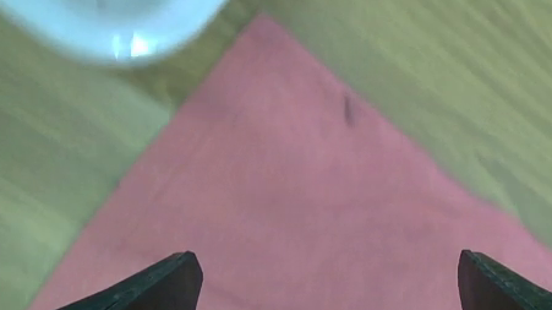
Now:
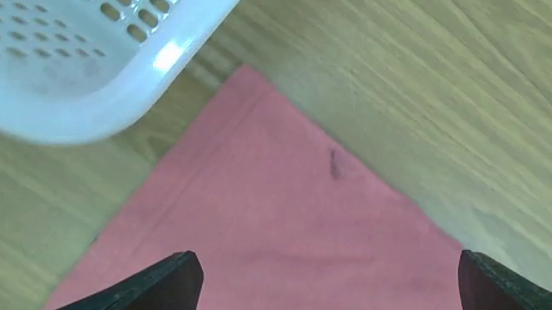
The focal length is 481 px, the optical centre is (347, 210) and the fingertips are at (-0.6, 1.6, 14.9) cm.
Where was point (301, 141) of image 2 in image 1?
[317, 89]
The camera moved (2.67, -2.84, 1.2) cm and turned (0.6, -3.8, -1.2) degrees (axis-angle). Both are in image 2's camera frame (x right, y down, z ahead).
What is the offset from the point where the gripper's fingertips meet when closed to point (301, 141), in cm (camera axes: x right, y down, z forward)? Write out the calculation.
In image 1: (317, 89)
Lens distortion: small
Corrected for the turn = (317, 89) rotated by (-0.6, 3.8, 1.2) degrees = (351, 94)
Parallax in x = 351 − 301 = 50 px
Pixels from centre = 351 − 347 = 4 px
Depth = (focal length × move right − pixels from centre × move ahead) ÷ parallax = (481 × 2.67 − 4 × 1.2) ÷ 50 = (1284.27 − 4.8) ÷ 50 = 1279.47 ÷ 50 = 25.6 cm
Right of the camera = (x − centre x) × depth ÷ focal length = (301 − 347) × 25.6 ÷ 481 = -2.4 cm
Down from the camera = (y − centre y) × depth ÷ focal length = (141 − 210) × 25.6 ÷ 481 = -3.7 cm
From the fingertips = (right, down, depth) − fingertips = (-2.4, -3.7, 25.6) − (-0.6, 1.6, 14.9) = (-1.8, -5.3, 10.7) cm
Would closing now pinch that exact spot? no
